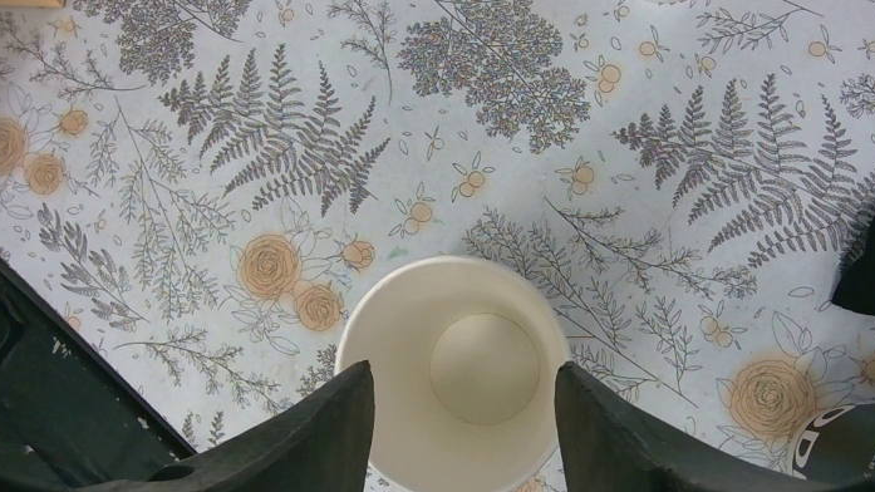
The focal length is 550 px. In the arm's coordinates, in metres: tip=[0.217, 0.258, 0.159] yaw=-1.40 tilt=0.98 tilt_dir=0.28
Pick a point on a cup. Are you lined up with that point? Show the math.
Cup: at (455, 331)
Going straight down, the gripper lands at: (511, 368)
Gap right in the picture ≈ -0.031 m
Gap up in the picture ≈ 0.021 m
Picture right, in the arm's axes = (cos(yaw), sin(yaw)) = (cos(-1.40), sin(-1.40)) = (0.170, -0.985)
Picture up, in the arm's axes = (-sin(yaw), cos(yaw)) = (0.985, 0.170)
Move = gap right × picture right + gap up × picture up = -0.031 × (0.170, -0.985) + 0.021 × (0.985, 0.170) = (0.015, 0.034) m
New position = tip + move = (0.217, 0.258) + (0.015, 0.034) = (0.232, 0.292) m
Length of the move = √(0.015² + 0.034²) = 0.037 m
Lined up (within 0.02 m)? 0.037 ≥ 0.02, so no
